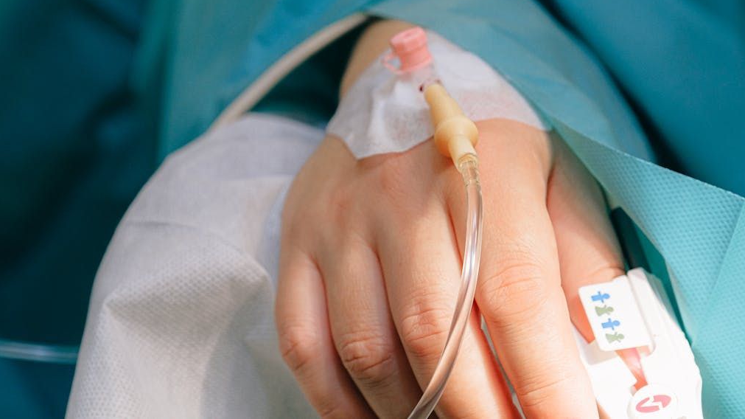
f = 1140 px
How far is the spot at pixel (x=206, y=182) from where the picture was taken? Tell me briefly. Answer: Around 38.3 centimeters.
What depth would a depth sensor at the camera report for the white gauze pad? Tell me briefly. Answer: Depth: 35.2 centimeters.
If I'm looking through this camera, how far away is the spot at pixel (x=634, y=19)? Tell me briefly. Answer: 39.7 centimeters from the camera.
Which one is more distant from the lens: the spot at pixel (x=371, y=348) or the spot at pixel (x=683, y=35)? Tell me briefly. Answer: The spot at pixel (x=683, y=35), I'd say.
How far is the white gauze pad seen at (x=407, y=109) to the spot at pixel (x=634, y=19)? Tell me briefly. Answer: Best guess: 9.9 centimeters.
